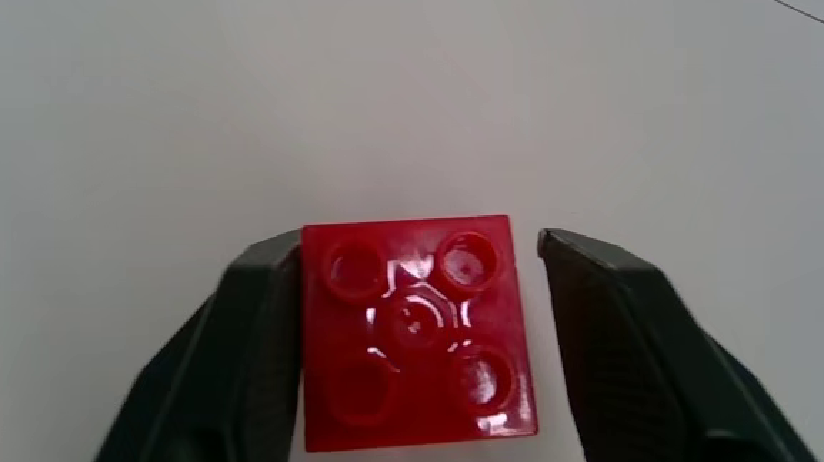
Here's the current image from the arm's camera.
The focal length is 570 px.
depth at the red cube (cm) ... 8.2
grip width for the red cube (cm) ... 3.2
